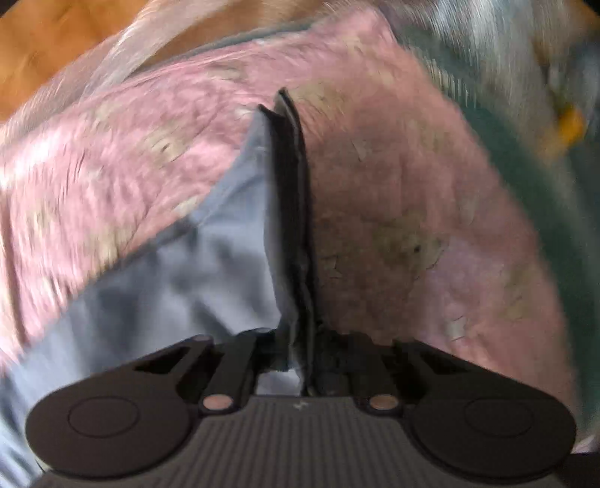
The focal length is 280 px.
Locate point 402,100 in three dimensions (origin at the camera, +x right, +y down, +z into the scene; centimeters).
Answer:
(11.1, -17.0, 25.5)

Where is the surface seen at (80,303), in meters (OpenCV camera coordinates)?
(-0.188, 0.041, 0.178)

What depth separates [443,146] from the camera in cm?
24.2

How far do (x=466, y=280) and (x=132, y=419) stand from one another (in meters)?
0.244

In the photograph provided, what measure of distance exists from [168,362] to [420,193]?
22.8 centimetres

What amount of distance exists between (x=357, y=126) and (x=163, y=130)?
18.5 cm

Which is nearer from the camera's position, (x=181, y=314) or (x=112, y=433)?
(x=112, y=433)

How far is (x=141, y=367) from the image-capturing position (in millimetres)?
69

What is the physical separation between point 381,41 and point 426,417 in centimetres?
41.1

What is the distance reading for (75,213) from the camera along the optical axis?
0.654ft

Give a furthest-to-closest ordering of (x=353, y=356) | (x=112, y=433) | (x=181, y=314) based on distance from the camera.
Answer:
1. (x=181, y=314)
2. (x=353, y=356)
3. (x=112, y=433)

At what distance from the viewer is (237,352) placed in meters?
0.085

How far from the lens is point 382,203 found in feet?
0.722

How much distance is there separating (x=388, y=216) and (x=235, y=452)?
8.15 inches

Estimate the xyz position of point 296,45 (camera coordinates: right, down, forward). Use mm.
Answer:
(-6, -259, 271)

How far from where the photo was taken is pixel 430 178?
23.0 centimetres

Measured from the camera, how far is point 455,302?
20.3 cm

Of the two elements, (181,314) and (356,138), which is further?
(356,138)

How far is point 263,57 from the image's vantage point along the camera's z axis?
259 mm

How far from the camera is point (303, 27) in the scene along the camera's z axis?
284 millimetres

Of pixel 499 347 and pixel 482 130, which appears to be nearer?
pixel 499 347

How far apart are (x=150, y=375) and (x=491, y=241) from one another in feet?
0.910

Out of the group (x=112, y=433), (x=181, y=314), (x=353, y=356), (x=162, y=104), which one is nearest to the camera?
(x=112, y=433)
